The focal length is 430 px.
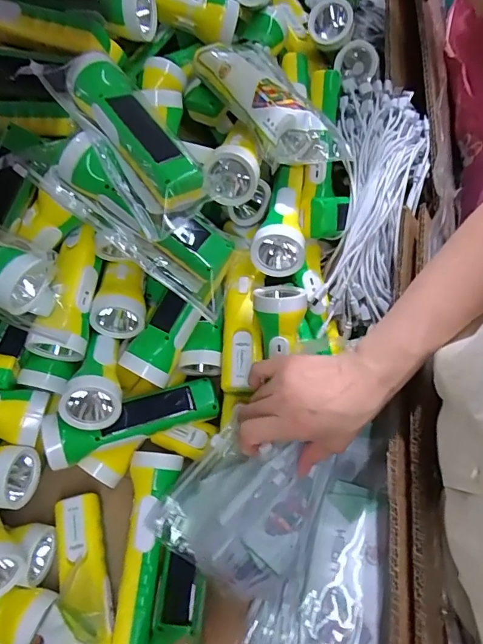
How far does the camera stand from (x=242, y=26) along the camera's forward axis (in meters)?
0.569

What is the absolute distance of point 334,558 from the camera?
1.390ft

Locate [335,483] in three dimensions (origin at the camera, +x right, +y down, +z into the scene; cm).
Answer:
(9.3, 16.0, 42.9)

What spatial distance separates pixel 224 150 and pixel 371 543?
0.403 metres

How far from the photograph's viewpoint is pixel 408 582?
345 mm

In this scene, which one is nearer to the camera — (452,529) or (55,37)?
(452,529)

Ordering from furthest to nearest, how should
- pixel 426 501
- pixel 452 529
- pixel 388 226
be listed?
1. pixel 388 226
2. pixel 426 501
3. pixel 452 529

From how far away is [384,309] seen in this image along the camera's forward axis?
1.542 feet

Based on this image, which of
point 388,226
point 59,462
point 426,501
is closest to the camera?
point 426,501

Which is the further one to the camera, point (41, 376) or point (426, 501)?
point (41, 376)

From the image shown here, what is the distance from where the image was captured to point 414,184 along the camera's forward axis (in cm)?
47.9

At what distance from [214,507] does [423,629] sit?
0.181 metres

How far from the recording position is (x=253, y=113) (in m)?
0.407

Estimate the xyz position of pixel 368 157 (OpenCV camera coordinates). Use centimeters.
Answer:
(13.7, -17.8, 46.7)

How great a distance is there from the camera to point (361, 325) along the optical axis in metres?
0.480

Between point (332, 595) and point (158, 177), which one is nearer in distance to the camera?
point (158, 177)

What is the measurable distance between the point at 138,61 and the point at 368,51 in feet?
0.903

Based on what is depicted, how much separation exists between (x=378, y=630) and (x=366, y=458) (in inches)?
5.95

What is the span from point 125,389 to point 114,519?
0.439ft

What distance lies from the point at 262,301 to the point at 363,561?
272 millimetres

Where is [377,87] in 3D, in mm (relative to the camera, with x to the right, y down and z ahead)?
(156, -269, 496)

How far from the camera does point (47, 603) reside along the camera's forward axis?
0.398 metres

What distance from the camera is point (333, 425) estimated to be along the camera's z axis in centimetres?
34.2
